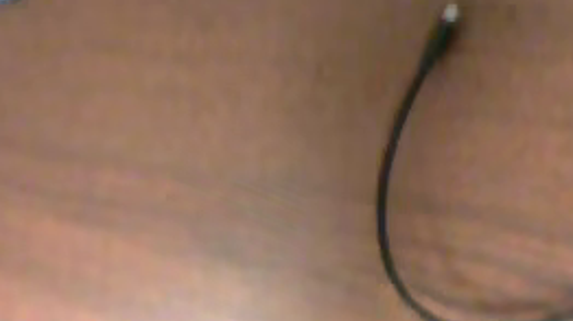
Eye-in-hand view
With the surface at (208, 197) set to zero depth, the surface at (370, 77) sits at -59 millimetres.
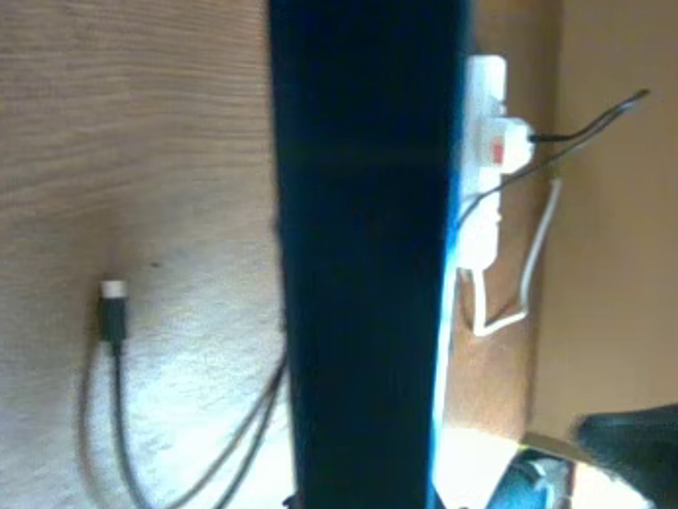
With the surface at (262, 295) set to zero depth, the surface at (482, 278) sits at 345 millimetres.
